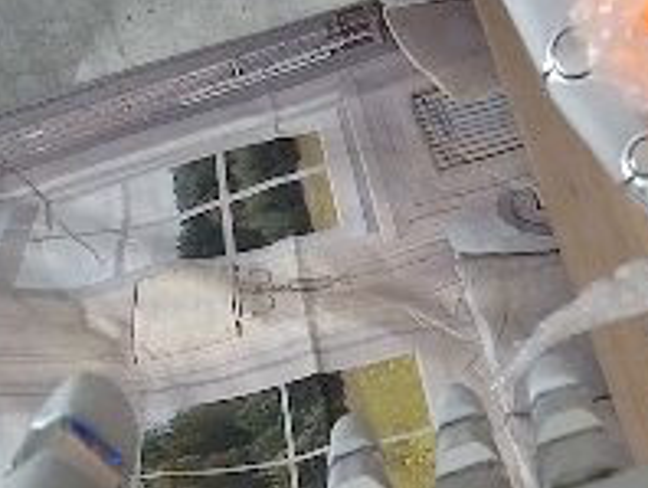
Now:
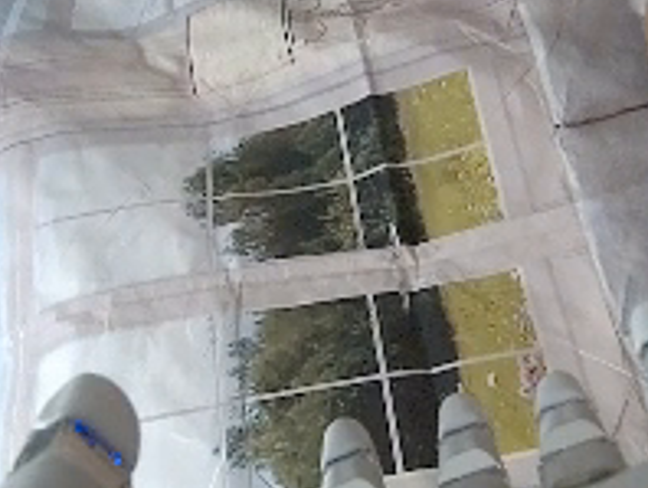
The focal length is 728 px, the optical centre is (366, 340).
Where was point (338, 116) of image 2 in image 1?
[283, 392]
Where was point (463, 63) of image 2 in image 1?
[410, 347]
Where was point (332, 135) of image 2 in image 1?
[274, 412]
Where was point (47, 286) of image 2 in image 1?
out of view
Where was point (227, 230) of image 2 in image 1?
out of view
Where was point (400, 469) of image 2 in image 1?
out of view
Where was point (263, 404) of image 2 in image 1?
out of view
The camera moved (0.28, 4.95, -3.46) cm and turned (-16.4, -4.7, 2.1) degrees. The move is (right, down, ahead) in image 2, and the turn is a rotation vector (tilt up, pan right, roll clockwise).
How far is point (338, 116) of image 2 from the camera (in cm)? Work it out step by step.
Match in image 1: (283, 392)
Lens distortion: small, but non-square pixels can throw off triangulation
Depth by eye ≈ 67.5 cm
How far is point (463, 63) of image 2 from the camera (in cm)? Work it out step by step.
Match in image 1: (410, 347)
Lens distortion: small, but non-square pixels can throw off triangulation
Depth by eye ≈ 66.8 cm
